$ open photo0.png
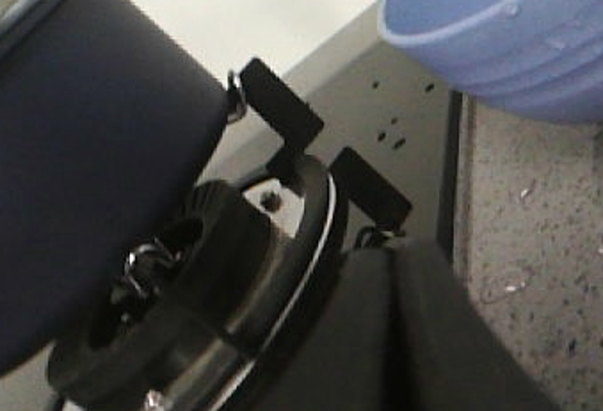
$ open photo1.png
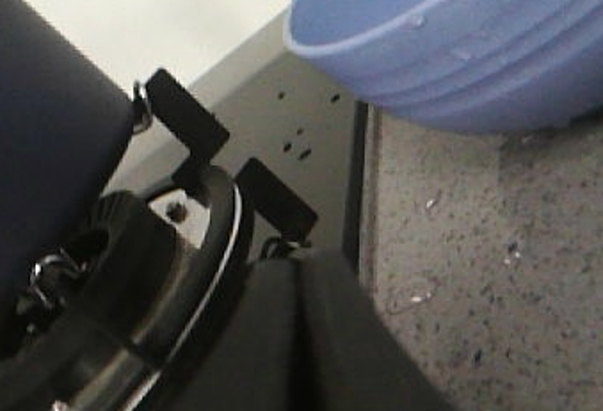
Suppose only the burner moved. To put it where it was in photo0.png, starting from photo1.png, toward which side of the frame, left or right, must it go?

Right.

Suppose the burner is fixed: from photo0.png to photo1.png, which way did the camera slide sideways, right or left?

Right.

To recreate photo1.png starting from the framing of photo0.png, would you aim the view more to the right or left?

Right.

